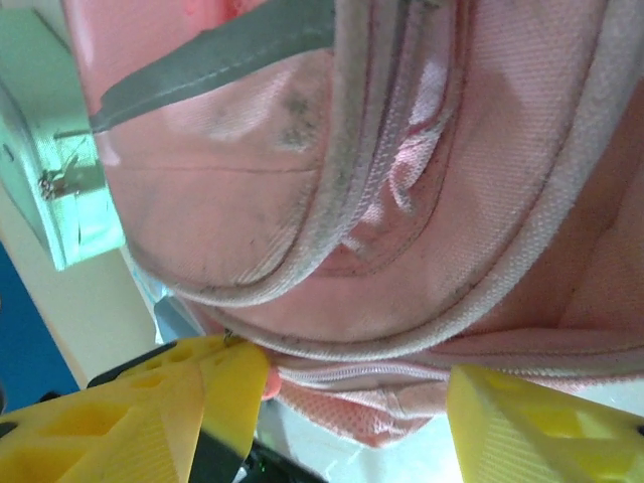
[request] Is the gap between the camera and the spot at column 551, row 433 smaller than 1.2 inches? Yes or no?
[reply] no
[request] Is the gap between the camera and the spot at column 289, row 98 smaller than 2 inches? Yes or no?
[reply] no
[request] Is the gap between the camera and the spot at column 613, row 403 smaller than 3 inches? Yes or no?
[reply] no
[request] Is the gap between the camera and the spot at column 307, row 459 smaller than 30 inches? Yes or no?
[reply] yes
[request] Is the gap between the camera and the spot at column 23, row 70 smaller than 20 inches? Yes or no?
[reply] yes
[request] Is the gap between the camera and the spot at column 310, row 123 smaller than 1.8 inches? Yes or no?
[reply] no
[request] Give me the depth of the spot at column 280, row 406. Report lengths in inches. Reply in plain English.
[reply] Its depth is about 15.1 inches.
